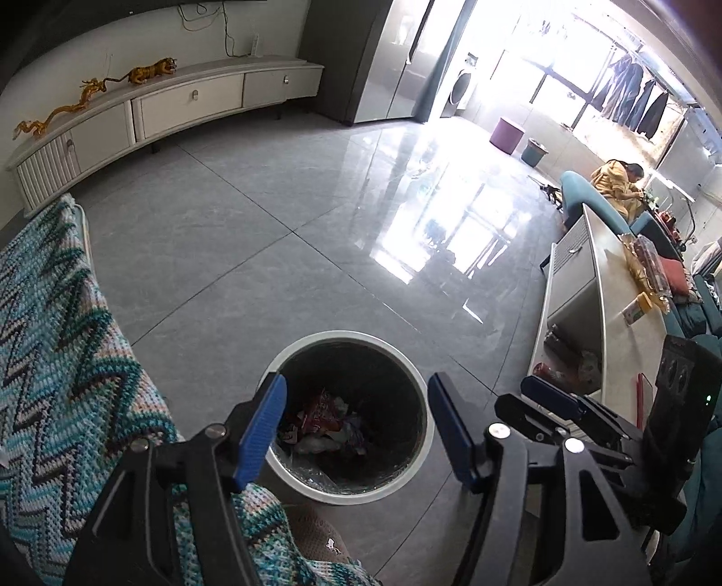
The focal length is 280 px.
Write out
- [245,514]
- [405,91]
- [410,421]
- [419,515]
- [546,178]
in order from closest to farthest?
[245,514]
[410,421]
[419,515]
[405,91]
[546,178]

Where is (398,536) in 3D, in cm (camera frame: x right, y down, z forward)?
(9.3, 53.0, 45.8)

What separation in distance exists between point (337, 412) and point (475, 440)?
0.457 meters

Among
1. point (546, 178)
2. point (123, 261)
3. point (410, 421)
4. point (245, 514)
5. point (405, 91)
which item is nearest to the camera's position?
point (245, 514)

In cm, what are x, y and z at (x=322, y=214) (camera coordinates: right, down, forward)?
(-12.8, -32.3, 96.9)

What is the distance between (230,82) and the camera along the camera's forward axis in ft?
3.115

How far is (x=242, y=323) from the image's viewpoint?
26.08 inches

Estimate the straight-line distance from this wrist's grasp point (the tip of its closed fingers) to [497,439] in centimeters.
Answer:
7.5

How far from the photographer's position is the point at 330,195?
3.437ft

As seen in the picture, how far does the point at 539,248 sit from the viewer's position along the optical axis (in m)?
1.351

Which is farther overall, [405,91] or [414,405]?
[405,91]

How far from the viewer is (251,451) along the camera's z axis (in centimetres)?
7.6

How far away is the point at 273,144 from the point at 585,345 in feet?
5.205

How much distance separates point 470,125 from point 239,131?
2.787 meters

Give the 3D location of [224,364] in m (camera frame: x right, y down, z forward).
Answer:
(-0.314, 0.146, 0.593)

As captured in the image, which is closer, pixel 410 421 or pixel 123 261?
pixel 410 421

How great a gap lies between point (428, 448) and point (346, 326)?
44.3cm

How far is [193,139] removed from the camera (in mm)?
1092

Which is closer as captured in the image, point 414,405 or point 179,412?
point 414,405

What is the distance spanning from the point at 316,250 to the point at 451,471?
2.464 feet

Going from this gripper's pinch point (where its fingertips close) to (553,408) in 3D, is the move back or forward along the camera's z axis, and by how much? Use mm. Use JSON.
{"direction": "forward", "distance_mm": 42}

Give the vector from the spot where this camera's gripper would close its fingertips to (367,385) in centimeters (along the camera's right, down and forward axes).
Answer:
(1.8, 10.7, 33.5)

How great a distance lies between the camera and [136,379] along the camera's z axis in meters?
0.118

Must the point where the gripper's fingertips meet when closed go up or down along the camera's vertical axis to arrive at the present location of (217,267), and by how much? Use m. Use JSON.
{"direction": "up", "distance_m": 0.138}

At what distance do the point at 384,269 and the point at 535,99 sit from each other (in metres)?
3.428

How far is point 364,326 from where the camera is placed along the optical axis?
75.4 cm

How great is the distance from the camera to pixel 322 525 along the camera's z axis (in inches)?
16.35
